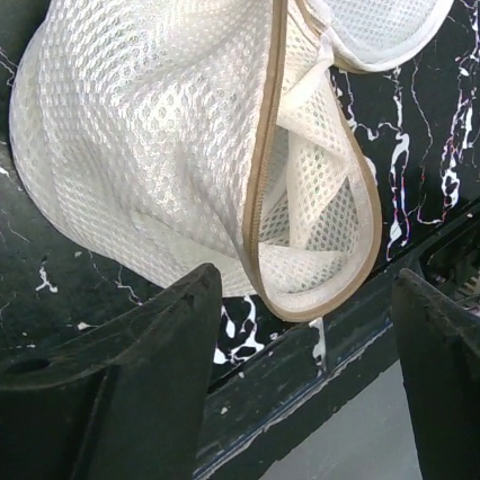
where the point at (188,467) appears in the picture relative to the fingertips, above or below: Below.
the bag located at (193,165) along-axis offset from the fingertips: 3.9 cm.
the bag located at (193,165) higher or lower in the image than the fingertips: Higher.
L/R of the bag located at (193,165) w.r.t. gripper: Left.
